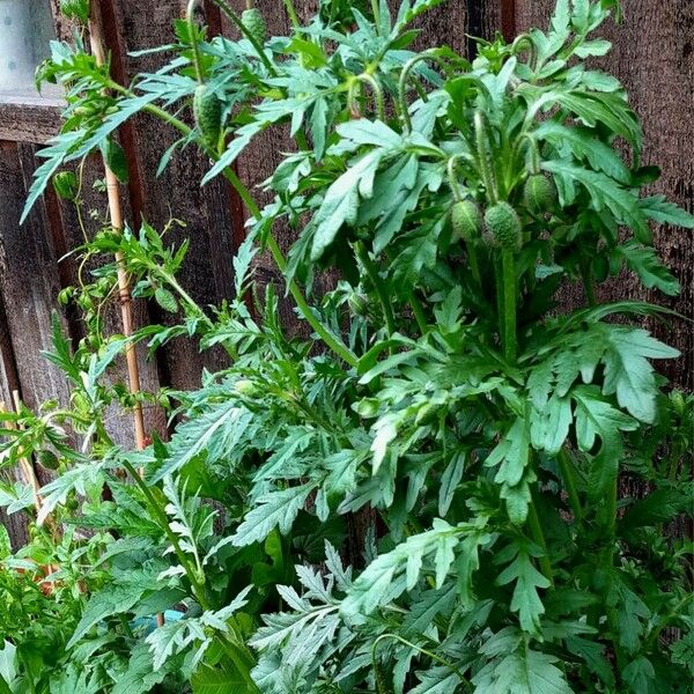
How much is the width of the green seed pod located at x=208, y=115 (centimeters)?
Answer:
1.2 cm
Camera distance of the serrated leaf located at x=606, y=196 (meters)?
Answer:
0.643 m
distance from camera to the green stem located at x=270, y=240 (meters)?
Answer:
0.773 m
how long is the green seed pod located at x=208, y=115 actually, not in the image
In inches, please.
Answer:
1.2 in
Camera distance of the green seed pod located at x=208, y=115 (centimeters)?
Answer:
72.4 cm
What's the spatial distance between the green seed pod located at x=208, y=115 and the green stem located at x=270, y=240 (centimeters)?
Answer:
7.6 cm
